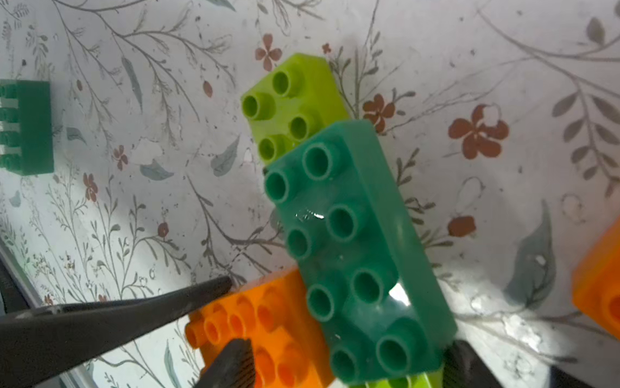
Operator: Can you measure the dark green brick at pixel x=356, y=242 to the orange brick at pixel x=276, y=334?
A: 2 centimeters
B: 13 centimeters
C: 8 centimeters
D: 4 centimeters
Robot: D
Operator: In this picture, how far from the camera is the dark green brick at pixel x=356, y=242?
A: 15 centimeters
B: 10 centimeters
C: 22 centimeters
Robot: B
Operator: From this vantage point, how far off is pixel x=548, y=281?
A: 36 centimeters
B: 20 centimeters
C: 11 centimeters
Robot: C
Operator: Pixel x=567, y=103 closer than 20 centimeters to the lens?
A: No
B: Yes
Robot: B
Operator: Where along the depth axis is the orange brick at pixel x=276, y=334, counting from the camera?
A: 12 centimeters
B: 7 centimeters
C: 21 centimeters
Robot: A
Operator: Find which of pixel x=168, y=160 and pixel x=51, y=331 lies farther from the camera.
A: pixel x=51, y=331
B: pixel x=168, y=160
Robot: B
